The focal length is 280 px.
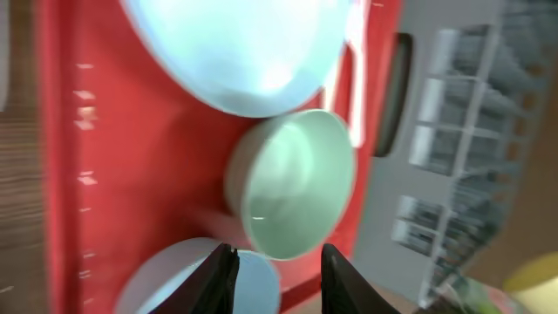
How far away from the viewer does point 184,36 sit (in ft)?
0.550

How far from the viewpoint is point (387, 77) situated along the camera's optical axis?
1.056ft

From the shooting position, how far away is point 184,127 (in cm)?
18.6

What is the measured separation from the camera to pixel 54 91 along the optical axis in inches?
5.43

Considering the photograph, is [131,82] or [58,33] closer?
[58,33]

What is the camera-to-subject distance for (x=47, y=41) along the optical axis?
5.20 inches

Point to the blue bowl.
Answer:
(175,279)

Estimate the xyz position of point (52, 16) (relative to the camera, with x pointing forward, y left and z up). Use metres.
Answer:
(0.130, 0.105, 0.066)

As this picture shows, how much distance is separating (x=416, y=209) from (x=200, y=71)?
274 mm

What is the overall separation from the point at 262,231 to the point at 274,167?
0.054 meters

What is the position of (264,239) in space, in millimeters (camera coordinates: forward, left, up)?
(225, 13, -65)

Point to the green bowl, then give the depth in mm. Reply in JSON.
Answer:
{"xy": [296, 184], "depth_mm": 261}

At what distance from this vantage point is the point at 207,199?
212 millimetres

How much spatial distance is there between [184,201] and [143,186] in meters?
0.031

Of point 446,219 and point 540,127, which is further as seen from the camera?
point 540,127

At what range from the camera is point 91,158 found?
155mm

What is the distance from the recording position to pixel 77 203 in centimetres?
15.5

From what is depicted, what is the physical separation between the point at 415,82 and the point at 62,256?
1.137ft
